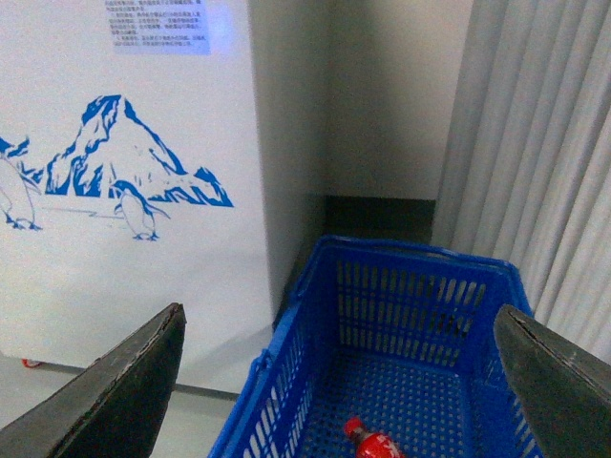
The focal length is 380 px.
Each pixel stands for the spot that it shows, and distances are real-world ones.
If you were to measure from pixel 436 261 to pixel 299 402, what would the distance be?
28.2 centimetres

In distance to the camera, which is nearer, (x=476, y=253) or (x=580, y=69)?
(x=580, y=69)

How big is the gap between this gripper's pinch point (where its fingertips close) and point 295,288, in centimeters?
42.0

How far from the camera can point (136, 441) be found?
7.8 centimetres

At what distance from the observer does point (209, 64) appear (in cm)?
32.4

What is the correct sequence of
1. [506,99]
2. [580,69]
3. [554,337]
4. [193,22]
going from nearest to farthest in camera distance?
[554,337] < [193,22] < [580,69] < [506,99]

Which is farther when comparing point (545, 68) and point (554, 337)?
point (545, 68)

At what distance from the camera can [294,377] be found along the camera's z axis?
1.636ft

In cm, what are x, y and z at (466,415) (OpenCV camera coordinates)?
(25.8, 29.3, 60.7)

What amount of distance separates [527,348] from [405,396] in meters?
0.623

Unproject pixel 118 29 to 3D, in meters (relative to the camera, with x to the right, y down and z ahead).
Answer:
(-0.157, -0.172, 0.317)

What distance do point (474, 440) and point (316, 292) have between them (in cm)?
33.3

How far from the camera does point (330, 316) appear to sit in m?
0.653

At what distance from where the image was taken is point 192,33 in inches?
12.30

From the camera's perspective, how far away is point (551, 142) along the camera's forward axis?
0.486 m

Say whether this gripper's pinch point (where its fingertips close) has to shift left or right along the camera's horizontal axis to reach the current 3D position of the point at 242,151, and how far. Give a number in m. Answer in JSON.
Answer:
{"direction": "left", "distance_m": 0.068}

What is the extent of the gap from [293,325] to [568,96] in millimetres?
435

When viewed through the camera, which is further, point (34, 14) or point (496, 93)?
point (496, 93)

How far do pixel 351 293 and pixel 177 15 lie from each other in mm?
488

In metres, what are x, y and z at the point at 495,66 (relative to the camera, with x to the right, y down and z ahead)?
(0.324, -0.287, 0.646)

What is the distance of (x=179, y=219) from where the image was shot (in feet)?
1.349

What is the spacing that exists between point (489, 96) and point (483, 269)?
1.163 ft

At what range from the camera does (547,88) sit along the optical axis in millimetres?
498

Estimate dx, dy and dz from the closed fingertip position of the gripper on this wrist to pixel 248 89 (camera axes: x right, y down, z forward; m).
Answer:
(-0.058, -0.149, 0.231)

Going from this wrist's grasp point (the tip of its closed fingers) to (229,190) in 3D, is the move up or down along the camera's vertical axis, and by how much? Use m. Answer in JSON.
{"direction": "up", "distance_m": 0.066}

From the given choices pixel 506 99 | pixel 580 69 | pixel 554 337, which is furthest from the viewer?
pixel 506 99

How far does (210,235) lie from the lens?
416mm
